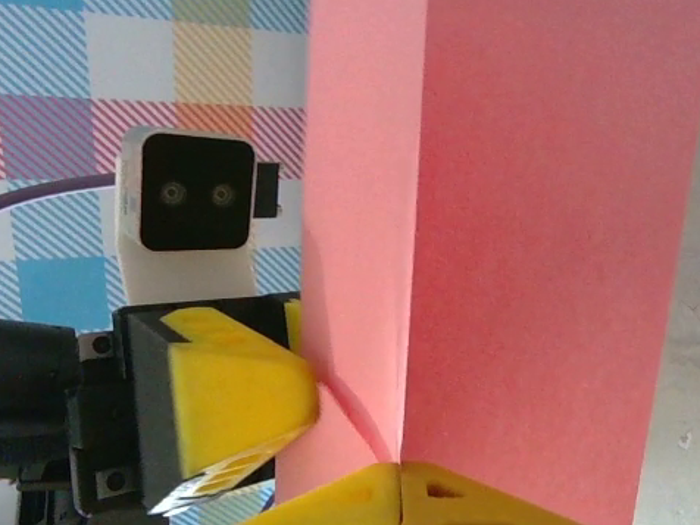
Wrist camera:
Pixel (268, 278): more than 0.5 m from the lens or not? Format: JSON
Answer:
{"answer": true}
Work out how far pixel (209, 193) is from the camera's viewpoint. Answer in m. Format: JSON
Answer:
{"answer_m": 0.215}
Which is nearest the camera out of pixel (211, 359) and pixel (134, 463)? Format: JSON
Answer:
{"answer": "pixel (211, 359)"}
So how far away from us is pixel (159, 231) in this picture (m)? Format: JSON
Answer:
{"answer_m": 0.209}
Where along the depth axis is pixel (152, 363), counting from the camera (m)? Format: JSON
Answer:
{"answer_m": 0.160}
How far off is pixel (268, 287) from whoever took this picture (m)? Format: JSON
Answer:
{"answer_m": 0.752}
